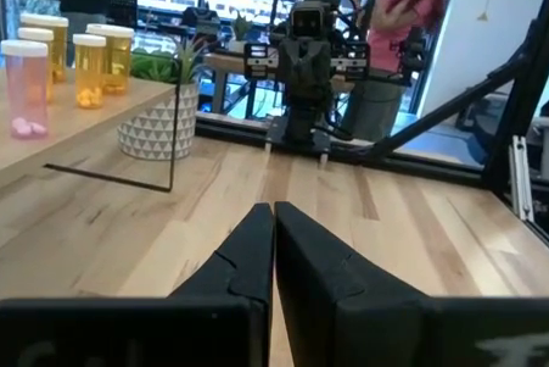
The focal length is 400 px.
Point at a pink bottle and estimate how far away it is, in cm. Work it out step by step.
Position in the image: (24, 51)
Endpoints: (24, 40), (24, 139)
Span in pixels = 139 - 40 = 99 px
Actual span ~ 6.2 cm
Distance = focal length * actual span / span in pixels = 400 * 6.2 / 99 = 25.1 cm
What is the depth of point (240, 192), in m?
0.572
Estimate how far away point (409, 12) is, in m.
1.977
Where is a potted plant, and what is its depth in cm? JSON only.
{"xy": [164, 67], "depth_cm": 62.3}
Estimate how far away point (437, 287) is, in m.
0.418
